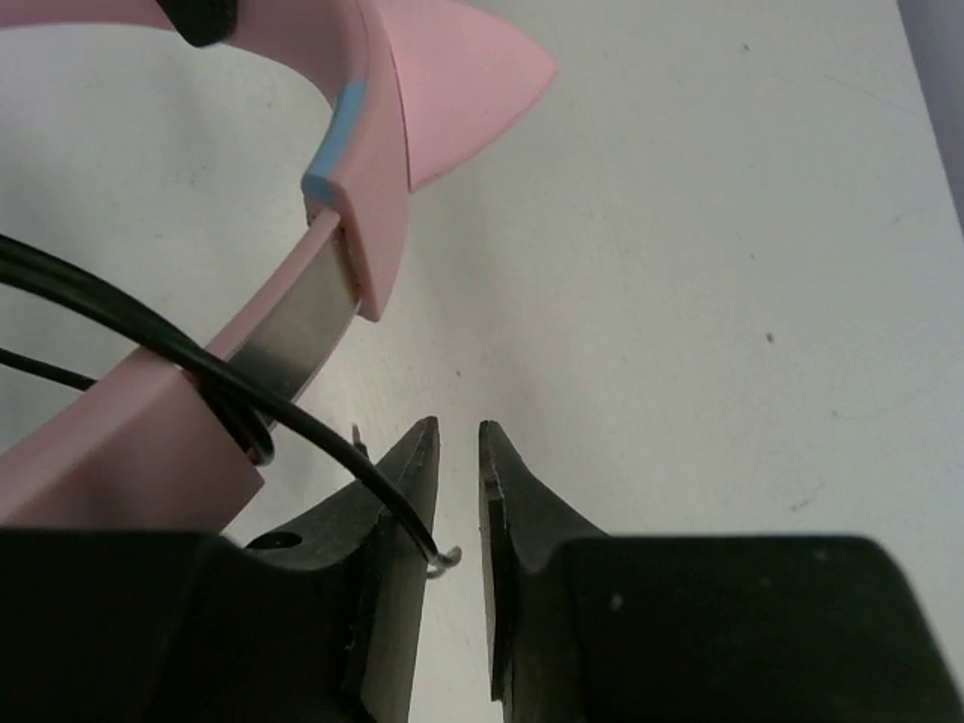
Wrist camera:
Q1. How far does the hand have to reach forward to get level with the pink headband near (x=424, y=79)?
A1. 24 mm or so.

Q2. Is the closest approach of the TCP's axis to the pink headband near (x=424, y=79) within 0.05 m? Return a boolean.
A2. false

